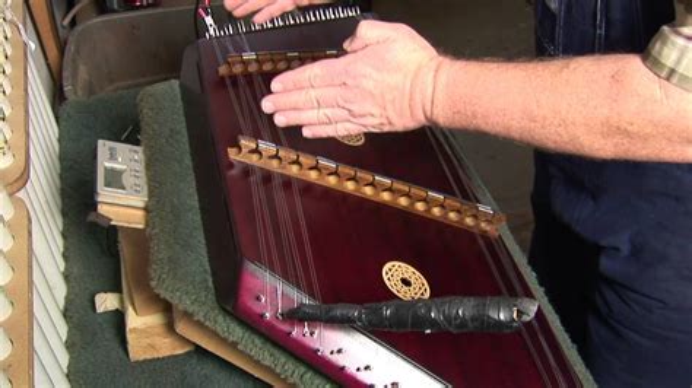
The distance of the wooden stand at column 145, row 304 from the sound hole rosette at column 405, row 280 is about 0.34 m.
Comparing the point at column 624, row 237 with the sound hole rosette at column 405, row 280, the object at greater depth is the point at column 624, row 237.
The image puts the row of tuning pins at column 285, row 21 at a depth of 1.55 m.
The distance from the point at column 635, row 203 to the row of tuning pins at column 285, row 21 is 0.52 m.
Comparing how far the point at column 264, row 28 and the point at column 251, row 228 are from the camera, the farther is the point at column 264, row 28.
Relative to the camera, the point at column 635, row 203 sits at a depth of 1.37 m.
